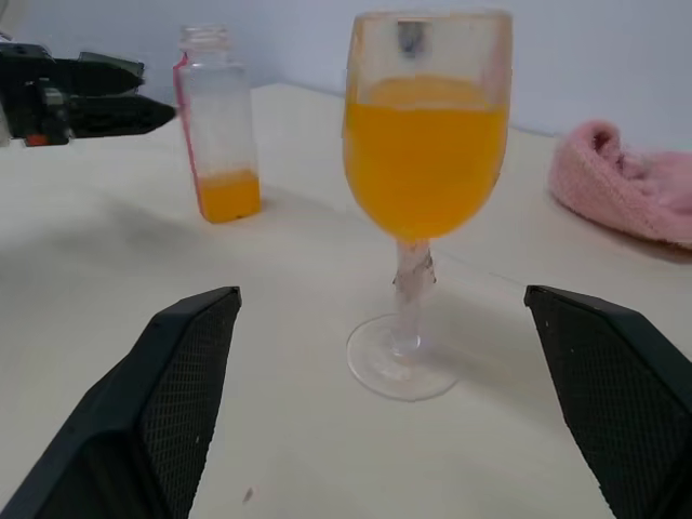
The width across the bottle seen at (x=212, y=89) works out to 59 mm.
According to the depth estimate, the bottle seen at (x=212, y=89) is 350 mm from the camera.
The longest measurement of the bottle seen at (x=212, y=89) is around 160 mm.
